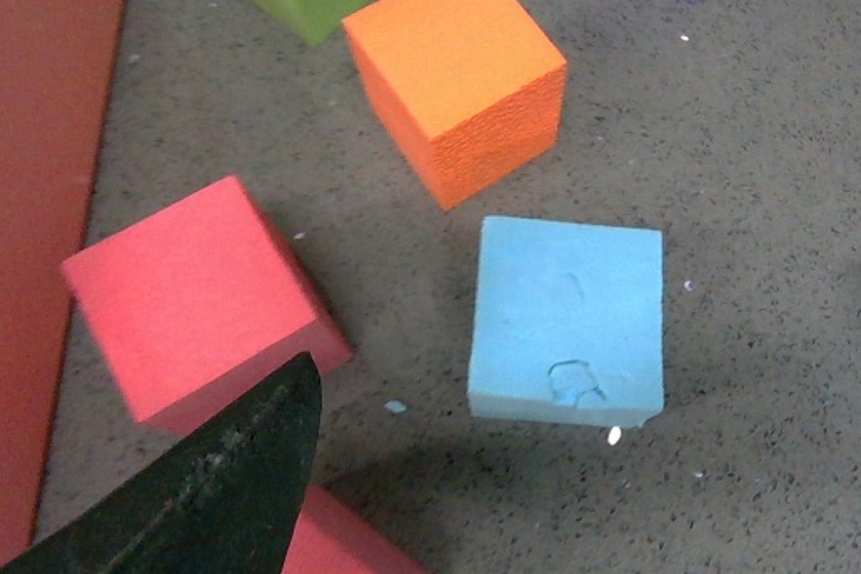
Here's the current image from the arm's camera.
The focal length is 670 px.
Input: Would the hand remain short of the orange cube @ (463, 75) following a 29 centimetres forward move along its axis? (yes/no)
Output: no
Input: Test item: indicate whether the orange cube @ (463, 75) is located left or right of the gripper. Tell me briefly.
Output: Hmm, left.
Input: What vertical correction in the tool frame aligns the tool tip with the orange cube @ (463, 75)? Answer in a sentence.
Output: Offset is 0.6 centimetres up.
